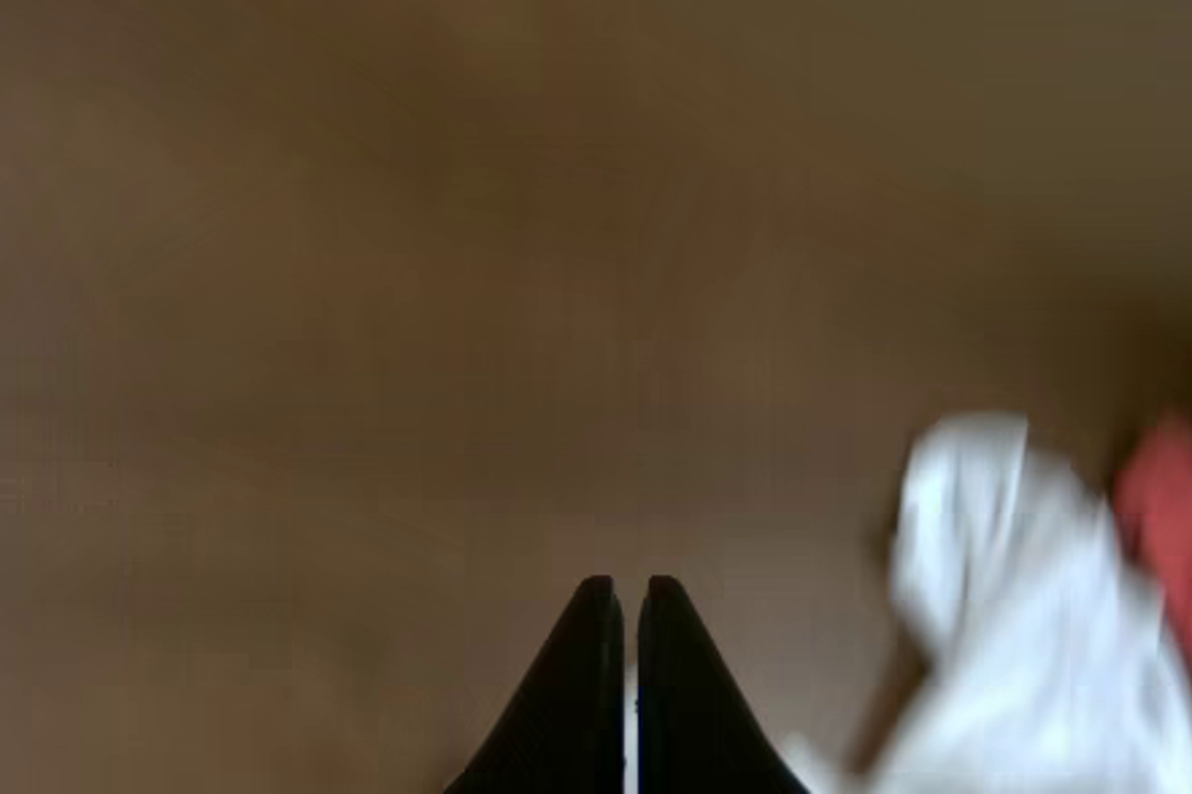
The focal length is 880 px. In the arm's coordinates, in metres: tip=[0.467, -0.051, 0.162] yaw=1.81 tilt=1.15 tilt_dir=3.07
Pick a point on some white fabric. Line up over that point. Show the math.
White fabric: at (1055, 703)
Where the gripper would land: (231, 773)
Error right in the image: about 0.327 m
Error up in the image: about 0.048 m
Image right, in the arm's axes = (cos(yaw), sin(yaw)) = (cos(1.81), sin(1.81)) = (-0.237, 0.972)
Image up, in the arm's axes = (-sin(yaw), cos(yaw)) = (-0.972, -0.237)
Move = error right * image right + error up * image up = 0.327 * (-0.237, 0.972) + 0.048 * (-0.972, -0.237) = (-0.124, 0.306) m
Target = tip + move = (0.467, -0.051) + (-0.124, 0.306) = (0.343, 0.255) m
Length of the move = sqrt((-0.124)^2 + 0.306^2) = 0.330 m
Lined up before the move (within 0.02 m)? 0.330 >= 0.02, so no
